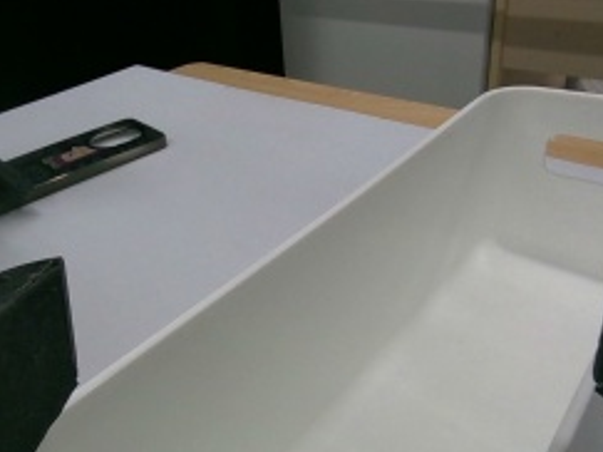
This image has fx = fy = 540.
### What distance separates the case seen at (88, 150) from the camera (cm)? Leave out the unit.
47.5

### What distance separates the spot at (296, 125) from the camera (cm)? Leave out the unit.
50.3

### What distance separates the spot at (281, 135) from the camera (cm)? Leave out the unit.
48.8

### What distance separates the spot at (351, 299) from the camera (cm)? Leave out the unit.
21.6

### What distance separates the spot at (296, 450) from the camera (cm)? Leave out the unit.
21.0

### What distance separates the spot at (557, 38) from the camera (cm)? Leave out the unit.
134.5

